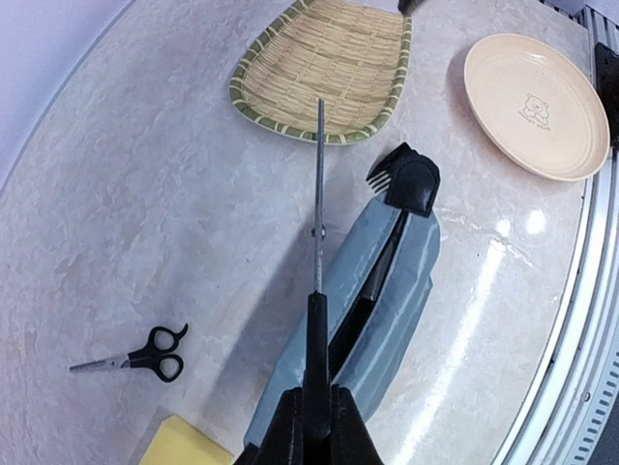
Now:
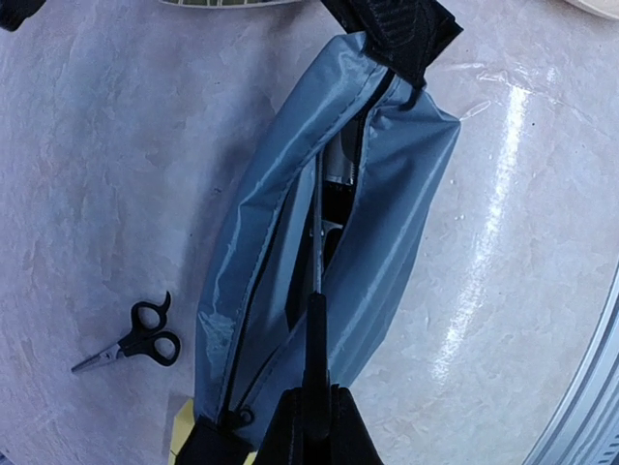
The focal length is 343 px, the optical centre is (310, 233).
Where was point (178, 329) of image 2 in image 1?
[185, 355]
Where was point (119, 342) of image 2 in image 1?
[129, 354]
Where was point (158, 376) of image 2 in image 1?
[153, 390]
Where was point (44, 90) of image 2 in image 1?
[123, 139]
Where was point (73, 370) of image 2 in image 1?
[71, 369]
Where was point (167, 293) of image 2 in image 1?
[186, 324]
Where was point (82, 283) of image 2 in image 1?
[111, 299]
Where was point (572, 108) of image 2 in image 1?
[511, 246]
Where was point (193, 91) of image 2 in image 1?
[246, 186]
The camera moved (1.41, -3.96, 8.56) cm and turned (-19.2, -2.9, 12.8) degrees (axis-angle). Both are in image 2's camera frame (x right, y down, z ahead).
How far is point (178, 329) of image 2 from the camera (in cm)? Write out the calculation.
In image 1: (185, 355)
Lens distortion: too large to triangulate
Depth by eye ≈ 23.8 cm
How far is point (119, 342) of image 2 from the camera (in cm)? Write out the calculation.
In image 1: (129, 354)
Lens distortion: too large to triangulate
Depth by eye ≈ 24.4 cm
